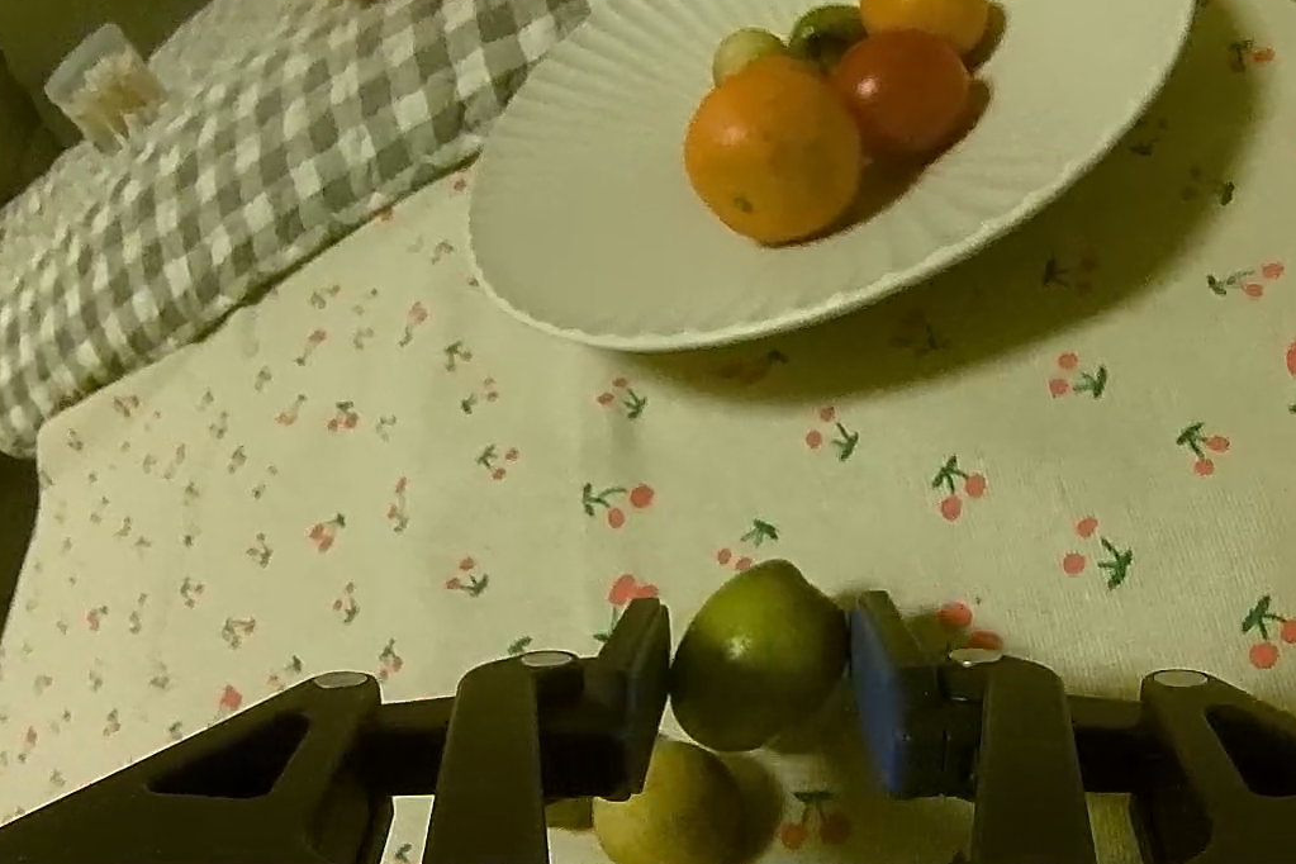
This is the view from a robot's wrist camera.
Q1. To bring the lime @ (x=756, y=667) over to the white plate @ (x=594, y=243), does the robot need to move it down or up in the image?
A1. up

Q2. Is the lime wider than what fits between fingers that open to 0.06 m? (Y/N)
A2. N

Q3. Does moving the lime to where the white plate @ (x=594, y=243) is mean moving it farther from the camera or closer to the camera?
A3. farther

